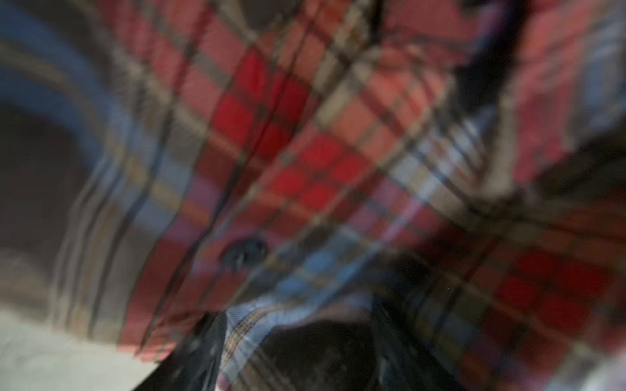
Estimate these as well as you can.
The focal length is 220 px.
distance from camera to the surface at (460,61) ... 5.3 centimetres.
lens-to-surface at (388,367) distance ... 8.4 centimetres.
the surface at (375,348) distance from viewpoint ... 9.5 centimetres.
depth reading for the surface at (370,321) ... 9.8 centimetres.
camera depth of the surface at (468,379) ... 6.5 centimetres.
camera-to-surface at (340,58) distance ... 5.7 centimetres.
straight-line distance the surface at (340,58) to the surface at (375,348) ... 10.6 centimetres.
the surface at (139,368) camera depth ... 11.8 centimetres.
